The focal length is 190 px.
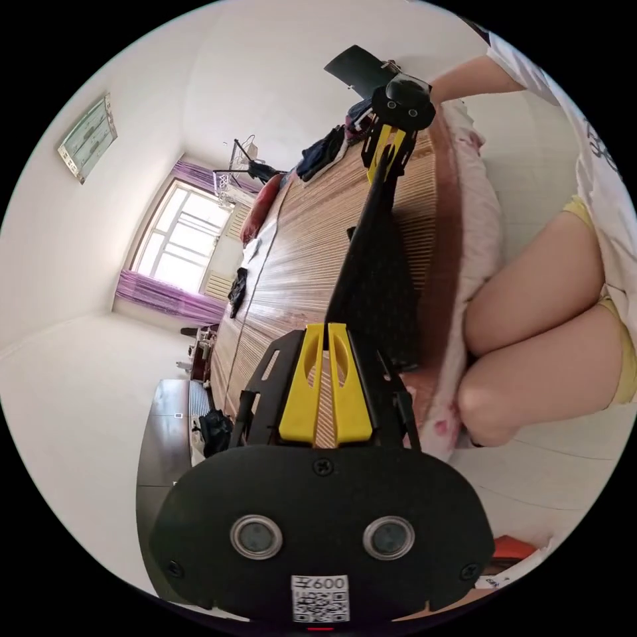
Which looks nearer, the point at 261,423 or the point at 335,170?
the point at 261,423

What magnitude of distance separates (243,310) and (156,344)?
3274 mm

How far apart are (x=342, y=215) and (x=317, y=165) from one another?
1.659 feet

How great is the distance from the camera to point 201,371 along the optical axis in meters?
2.422

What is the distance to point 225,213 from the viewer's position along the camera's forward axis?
4.162 meters

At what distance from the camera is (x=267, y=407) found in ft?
0.228

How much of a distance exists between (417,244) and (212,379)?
7.815 feet

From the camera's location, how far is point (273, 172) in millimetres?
2540

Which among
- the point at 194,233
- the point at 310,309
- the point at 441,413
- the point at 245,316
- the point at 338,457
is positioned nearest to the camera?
the point at 338,457

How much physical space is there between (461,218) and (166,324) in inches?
214.86

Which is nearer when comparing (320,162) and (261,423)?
(261,423)

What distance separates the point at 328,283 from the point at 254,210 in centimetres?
162.5

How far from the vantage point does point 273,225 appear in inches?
52.29

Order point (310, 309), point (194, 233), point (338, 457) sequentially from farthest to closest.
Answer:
point (194, 233) → point (310, 309) → point (338, 457)

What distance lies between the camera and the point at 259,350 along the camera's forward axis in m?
0.941

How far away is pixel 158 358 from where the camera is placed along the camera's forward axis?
2483 millimetres

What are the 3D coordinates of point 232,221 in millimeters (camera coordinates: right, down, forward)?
(-2440, -2729, 4227)

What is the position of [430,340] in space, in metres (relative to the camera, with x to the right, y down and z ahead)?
(0.204, 0.031, 0.324)

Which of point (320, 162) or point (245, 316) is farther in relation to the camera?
point (245, 316)

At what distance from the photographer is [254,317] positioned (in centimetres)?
111.9

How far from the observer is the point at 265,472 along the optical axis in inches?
1.71

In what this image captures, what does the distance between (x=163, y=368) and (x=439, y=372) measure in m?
3.500

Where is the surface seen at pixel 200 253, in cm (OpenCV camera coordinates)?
(-326.9, -183.9, 411.5)
